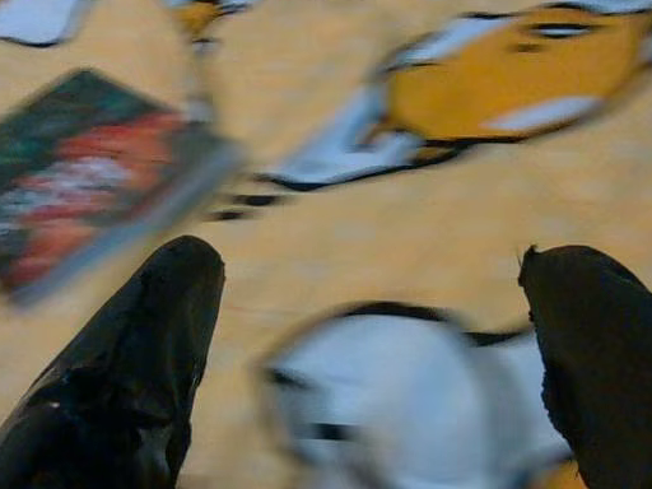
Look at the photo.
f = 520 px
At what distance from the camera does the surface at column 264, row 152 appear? Approx. 0.273 m.
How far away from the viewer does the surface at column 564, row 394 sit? Approx. 0.086 m.
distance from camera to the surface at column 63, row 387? Approx. 0.062 m.
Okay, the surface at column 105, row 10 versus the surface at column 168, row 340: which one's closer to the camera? The surface at column 168, row 340.
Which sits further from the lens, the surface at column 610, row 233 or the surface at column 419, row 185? The surface at column 419, row 185.
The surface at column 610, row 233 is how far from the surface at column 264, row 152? Approx. 0.169 m.
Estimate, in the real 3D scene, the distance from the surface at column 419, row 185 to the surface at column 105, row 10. Approx. 0.334 m.
